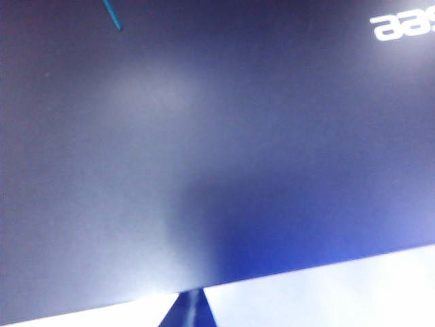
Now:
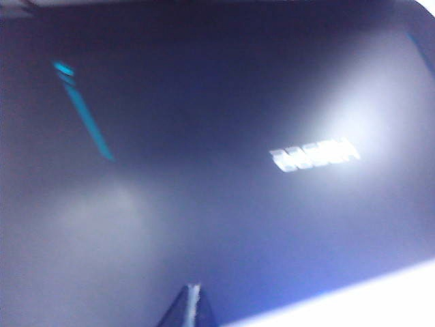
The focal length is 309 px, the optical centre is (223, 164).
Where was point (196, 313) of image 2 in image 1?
on the gripper
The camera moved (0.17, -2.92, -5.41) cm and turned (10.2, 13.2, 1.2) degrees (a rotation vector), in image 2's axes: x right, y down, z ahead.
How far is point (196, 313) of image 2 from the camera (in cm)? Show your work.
Match in image 1: it moves with the camera, so can't triangulate
Depth by eye ~ 7.8 cm
